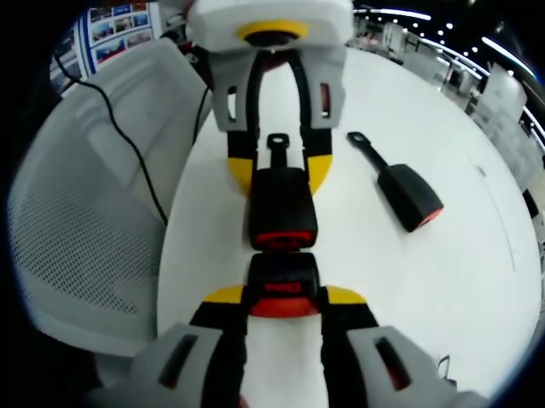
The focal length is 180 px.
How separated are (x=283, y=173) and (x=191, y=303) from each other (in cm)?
13.7

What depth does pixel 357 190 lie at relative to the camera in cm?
17.5

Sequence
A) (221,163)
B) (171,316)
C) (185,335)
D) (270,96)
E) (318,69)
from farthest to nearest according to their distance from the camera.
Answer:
(270,96) → (221,163) → (171,316) → (318,69) → (185,335)

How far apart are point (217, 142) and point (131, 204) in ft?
0.45

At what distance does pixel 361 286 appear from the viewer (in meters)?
0.13

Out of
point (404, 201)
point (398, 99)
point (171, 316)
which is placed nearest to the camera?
point (171, 316)

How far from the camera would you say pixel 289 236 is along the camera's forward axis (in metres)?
0.12

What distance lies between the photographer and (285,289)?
0.11 m

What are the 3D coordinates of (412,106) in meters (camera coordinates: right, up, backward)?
(0.362, 0.275, -0.327)

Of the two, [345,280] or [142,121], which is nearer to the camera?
[345,280]

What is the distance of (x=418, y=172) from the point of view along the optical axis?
192mm

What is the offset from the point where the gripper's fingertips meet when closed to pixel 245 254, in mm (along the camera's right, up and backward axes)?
(-31, 23, -19)

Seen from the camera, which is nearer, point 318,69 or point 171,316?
point 318,69

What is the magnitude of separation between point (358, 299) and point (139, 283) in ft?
0.61

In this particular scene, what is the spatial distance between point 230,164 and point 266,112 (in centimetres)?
17.1

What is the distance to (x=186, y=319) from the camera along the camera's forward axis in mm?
114

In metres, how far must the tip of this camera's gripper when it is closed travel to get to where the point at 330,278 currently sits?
0.04

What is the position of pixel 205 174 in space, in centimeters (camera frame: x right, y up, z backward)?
(-8.4, 3.9, -19.3)

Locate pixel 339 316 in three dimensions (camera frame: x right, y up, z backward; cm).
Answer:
(2.8, -5.0, -6.9)

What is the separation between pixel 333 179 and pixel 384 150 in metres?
0.11

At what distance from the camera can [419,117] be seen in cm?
29.3

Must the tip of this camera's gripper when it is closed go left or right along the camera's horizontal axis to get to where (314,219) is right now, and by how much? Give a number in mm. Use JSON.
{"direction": "right", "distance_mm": 21}

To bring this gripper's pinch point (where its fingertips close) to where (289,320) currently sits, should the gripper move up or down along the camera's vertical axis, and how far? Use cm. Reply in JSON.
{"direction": "down", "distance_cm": 2.2}

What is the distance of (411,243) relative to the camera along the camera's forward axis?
141 millimetres

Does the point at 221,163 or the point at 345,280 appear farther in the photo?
the point at 221,163

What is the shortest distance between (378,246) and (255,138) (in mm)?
139

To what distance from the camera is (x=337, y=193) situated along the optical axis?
6.85 inches
